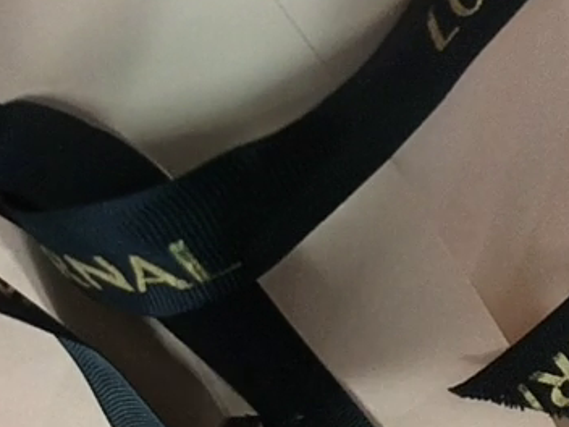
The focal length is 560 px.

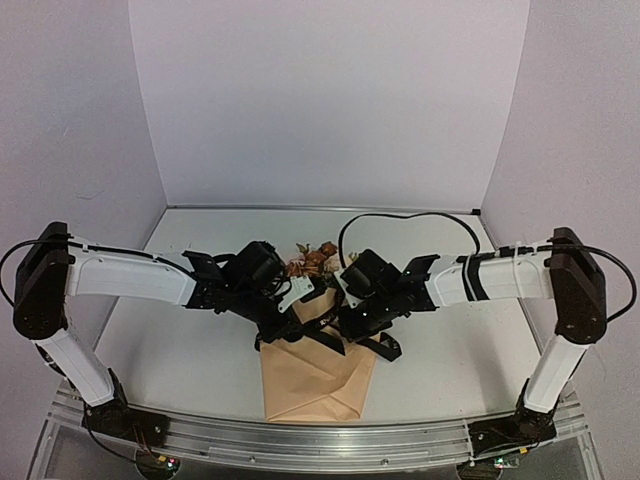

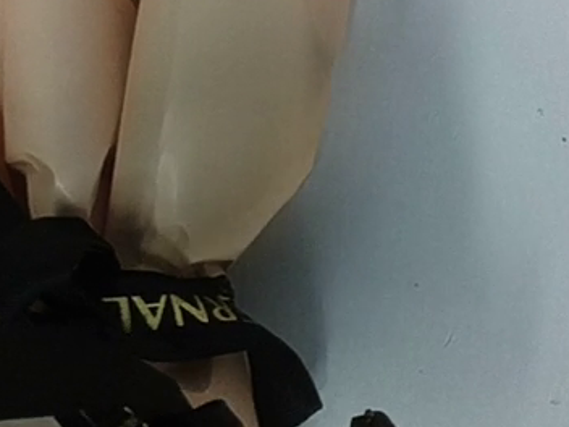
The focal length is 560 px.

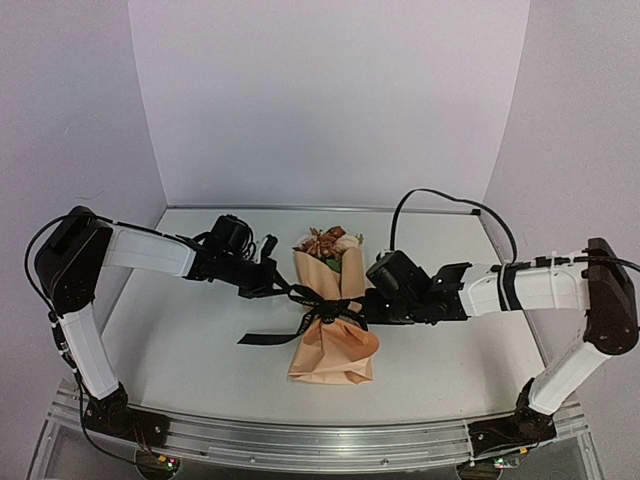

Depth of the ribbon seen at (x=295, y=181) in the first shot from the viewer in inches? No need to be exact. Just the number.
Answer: 4
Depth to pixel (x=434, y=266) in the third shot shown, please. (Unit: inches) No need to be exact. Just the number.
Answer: 7
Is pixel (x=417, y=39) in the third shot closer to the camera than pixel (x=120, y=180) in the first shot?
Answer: no
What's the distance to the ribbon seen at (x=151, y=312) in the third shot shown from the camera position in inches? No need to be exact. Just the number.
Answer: 5
